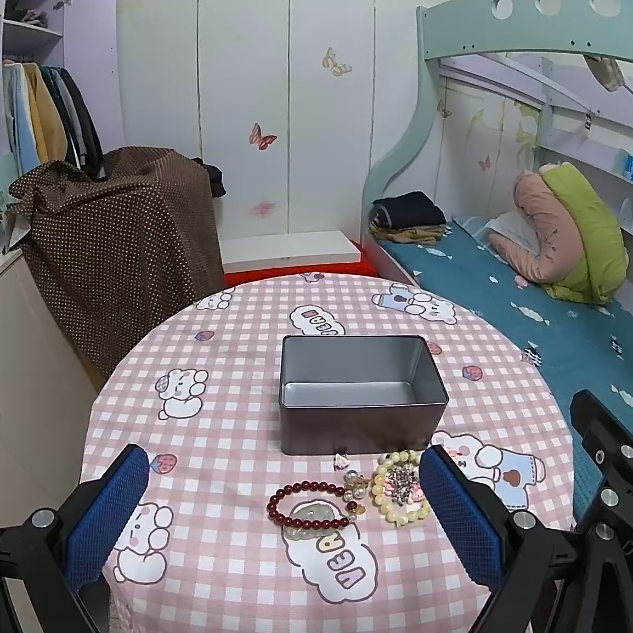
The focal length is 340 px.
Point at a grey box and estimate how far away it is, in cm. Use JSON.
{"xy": [352, 394], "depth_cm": 35.4}
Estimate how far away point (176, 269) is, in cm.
84.0
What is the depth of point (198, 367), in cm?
39.8
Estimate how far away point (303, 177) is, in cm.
142.8
